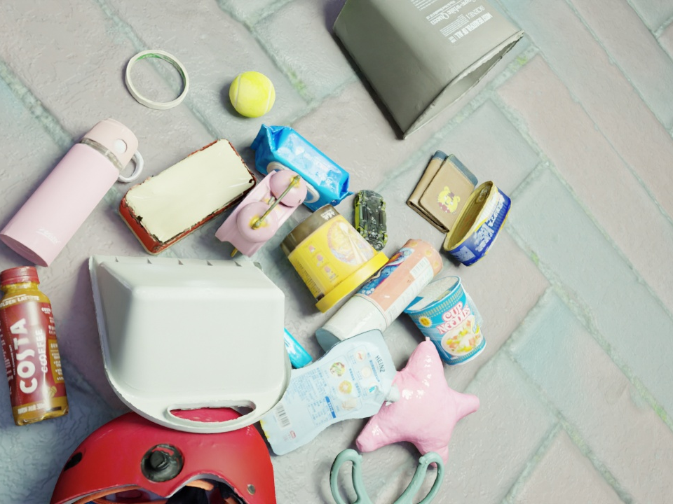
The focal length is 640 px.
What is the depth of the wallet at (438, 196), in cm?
105.2
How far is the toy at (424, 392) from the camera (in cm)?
91.4
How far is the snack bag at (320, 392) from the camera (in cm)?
83.9
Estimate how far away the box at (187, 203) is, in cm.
84.4
